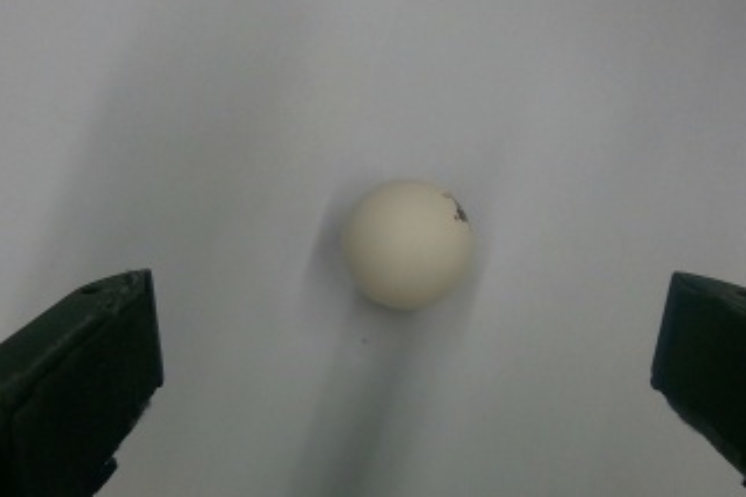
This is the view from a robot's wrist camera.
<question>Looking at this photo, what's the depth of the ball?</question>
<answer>14.7 cm</answer>
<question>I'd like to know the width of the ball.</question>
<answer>3.9 cm</answer>
